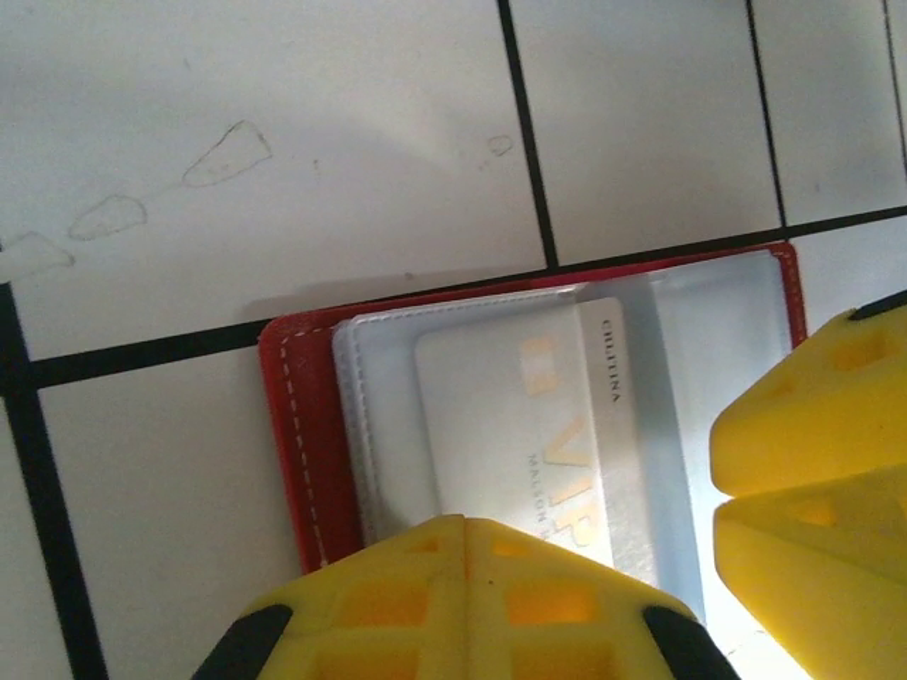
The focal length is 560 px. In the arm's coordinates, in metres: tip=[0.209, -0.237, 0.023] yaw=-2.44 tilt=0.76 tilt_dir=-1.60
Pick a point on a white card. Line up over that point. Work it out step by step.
White card: pixel (525, 425)
Going straight down, the gripper lands at: (416, 528)
Error right in the image ≈ 0.017 m
Error up in the image ≈ 0.020 m
Image right, in the arm's axes = (cos(yaw), sin(yaw)) = (cos(-2.44), sin(-2.44)) = (-0.764, -0.645)
Image up, in the arm's axes = (-sin(yaw), cos(yaw)) = (0.645, -0.764)
Move = error right * image right + error up * image up = 0.017 * (-0.764, -0.645) + 0.020 * (0.645, -0.764) = (0.000, -0.026) m
New position = tip + move = (0.209, -0.237) + (0.000, -0.026) = (0.209, -0.263) m
Length of the move = sqrt(0.000^2 + (-0.026)^2) = 0.026 m
Lined up before the move (within 0.02 m)? 0.026 >= 0.02, so no
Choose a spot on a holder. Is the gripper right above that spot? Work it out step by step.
Holder: pixel (291, 439)
Going straight down, the gripper lands at: (416, 528)
Error right in the image ≈ -0.025 m
Error up in the image ≈ 0.018 m
Image right, in the arm's axes = (cos(yaw), sin(yaw)) = (cos(-2.44), sin(-2.44)) = (-0.764, -0.645)
Image up, in the arm's axes = (-sin(yaw), cos(yaw)) = (0.645, -0.764)
Move = error right * image right + error up * image up = -0.025 * (-0.764, -0.645) + 0.018 * (0.645, -0.764) = (0.031, 0.002) m
New position = tip + move = (0.209, -0.237) + (0.031, 0.002) = (0.240, -0.235) m
Length of the move = sqrt(0.031^2 + 0.002^2) = 0.031 m
Lined up (within 0.02 m)? 0.031 >= 0.02, so no
